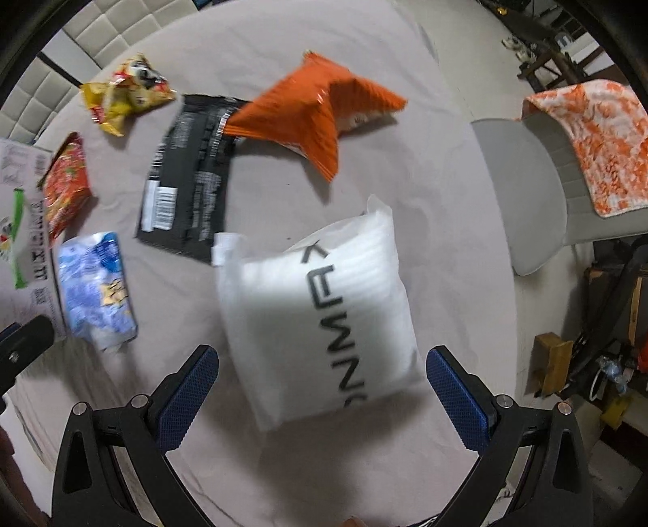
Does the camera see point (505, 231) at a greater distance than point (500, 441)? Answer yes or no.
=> Yes.
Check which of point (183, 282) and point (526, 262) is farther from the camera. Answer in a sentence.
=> From the camera's viewpoint, the farther of point (183, 282) and point (526, 262) is point (526, 262).
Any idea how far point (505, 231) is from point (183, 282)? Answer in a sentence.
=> Taking depth into account, point (505, 231) and point (183, 282) are 61.2 centimeters apart.
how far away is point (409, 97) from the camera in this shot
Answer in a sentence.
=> The distance between the lens and point (409, 97) is 14.9 centimeters.
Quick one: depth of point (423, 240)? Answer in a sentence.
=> From the viewpoint of this photo, point (423, 240) is 15.8 centimeters away.
